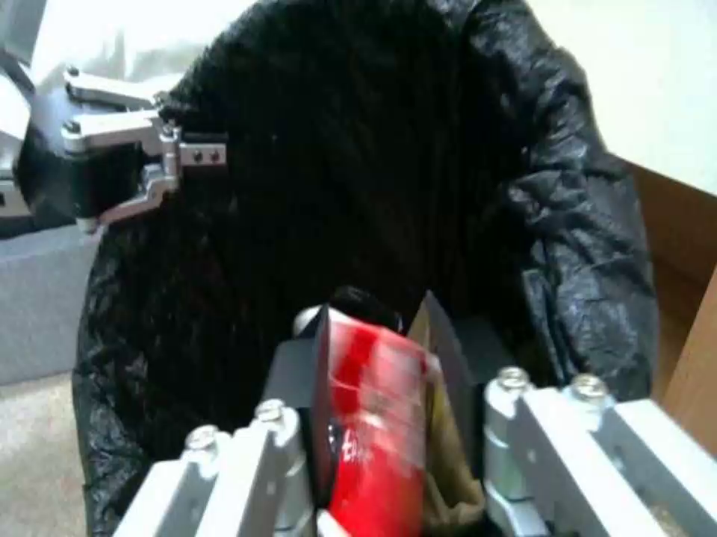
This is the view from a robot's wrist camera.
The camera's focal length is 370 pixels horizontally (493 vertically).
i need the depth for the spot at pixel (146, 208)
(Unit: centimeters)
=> about 20.6 centimetres
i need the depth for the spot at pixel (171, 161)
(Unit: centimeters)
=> about 20.9 centimetres
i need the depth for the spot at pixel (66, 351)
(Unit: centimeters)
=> about 57.9 centimetres
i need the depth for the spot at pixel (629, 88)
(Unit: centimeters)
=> about 32.9 centimetres
